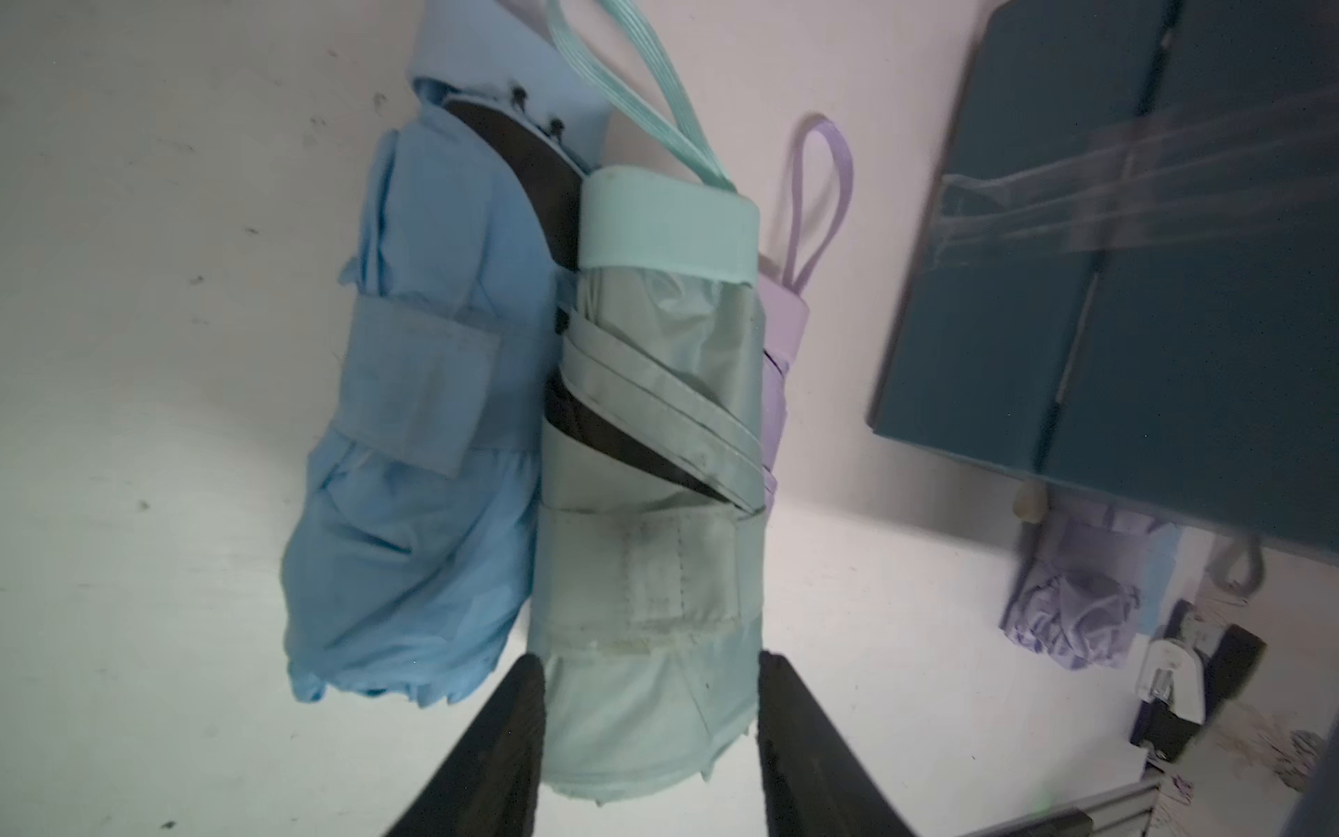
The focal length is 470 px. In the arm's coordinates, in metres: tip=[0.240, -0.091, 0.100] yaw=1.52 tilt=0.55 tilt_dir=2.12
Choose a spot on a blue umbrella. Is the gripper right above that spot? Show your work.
Blue umbrella: at (427, 434)
Going straight down, the gripper lands at: (614, 611)
Error right in the image: about -0.038 m
Error up in the image: about 0.044 m
Image right, in the arm's axes = (cos(yaw), sin(yaw)) = (cos(1.52), sin(1.52)) = (0.051, 0.999)
Image up, in the arm's axes = (-sin(yaw), cos(yaw)) = (-0.999, 0.051)
Move = error right * image right + error up * image up = -0.038 * (0.051, 0.999) + 0.044 * (-0.999, 0.051) = (-0.046, -0.036) m
New position = tip + move = (0.240, -0.091) + (-0.046, -0.036) = (0.194, -0.127) m
Distance to move = sqrt((-0.046)^2 + (-0.036)^2) = 0.058 m
Lined up (within 0.02 m)? 0.058 >= 0.02, so no
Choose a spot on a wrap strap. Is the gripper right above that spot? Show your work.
Wrap strap: at (653, 572)
Going straight down, the gripper lands at: (614, 611)
Error right in the image: about 0.011 m
Error up in the image: about 0.008 m
Image right, in the arm's axes = (cos(yaw), sin(yaw)) = (cos(1.52), sin(1.52)) = (0.051, 0.999)
Image up, in the arm's axes = (-sin(yaw), cos(yaw)) = (-0.999, 0.051)
Move = error right * image right + error up * image up = 0.011 * (0.051, 0.999) + 0.008 * (-0.999, 0.051) = (-0.007, 0.011) m
New position = tip + move = (0.240, -0.091) + (-0.007, 0.011) = (0.233, -0.080) m
Distance to move = sqrt((-0.007)^2 + 0.011^2) = 0.013 m
Lined up (within 0.02 m)? 0.013 < 0.02, so yes
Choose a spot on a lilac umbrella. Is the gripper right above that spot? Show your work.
Lilac umbrella: at (780, 348)
Going straight down, the gripper lands at: (614, 611)
Error right in the image: about 0.083 m
Error up in the image: about 0.058 m
Image right, in the arm's axes = (cos(yaw), sin(yaw)) = (cos(1.52), sin(1.52)) = (0.051, 0.999)
Image up, in the arm's axes = (-sin(yaw), cos(yaw)) = (-0.999, 0.051)
Move = error right * image right + error up * image up = 0.083 * (0.051, 0.999) + 0.058 * (-0.999, 0.051) = (-0.054, 0.086) m
New position = tip + move = (0.240, -0.091) + (-0.054, 0.086) = (0.186, -0.005) m
Distance to move = sqrt((-0.054)^2 + 0.086^2) = 0.102 m
Lined up (within 0.02 m)? 0.102 >= 0.02, so no
